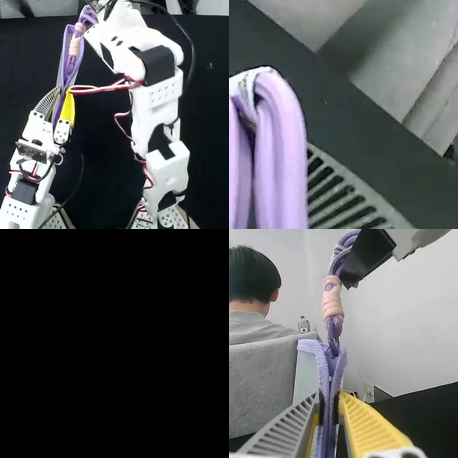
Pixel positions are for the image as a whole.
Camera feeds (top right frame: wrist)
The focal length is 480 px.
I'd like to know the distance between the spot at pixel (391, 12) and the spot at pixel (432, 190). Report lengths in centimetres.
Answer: 19.6 cm
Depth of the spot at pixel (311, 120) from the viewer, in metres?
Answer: 0.468 m
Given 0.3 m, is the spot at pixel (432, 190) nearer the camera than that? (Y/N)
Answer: N
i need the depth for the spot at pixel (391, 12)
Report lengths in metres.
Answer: 0.543 m
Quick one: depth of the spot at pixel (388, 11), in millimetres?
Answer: 542 mm
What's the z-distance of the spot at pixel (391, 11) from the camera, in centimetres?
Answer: 54.2 cm
